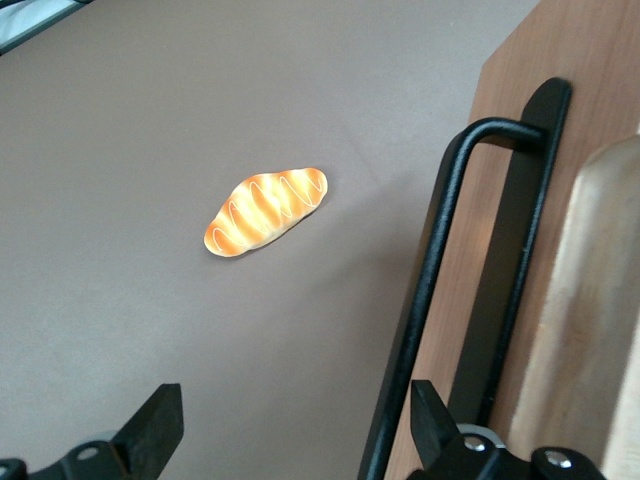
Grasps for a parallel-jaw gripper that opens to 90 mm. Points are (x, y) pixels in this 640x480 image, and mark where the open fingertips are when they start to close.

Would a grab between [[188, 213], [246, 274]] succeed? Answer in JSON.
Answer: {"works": false, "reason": "off_balance"}

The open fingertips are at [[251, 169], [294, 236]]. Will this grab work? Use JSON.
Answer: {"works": true}

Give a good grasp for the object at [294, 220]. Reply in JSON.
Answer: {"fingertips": [[239, 174], [290, 241]]}

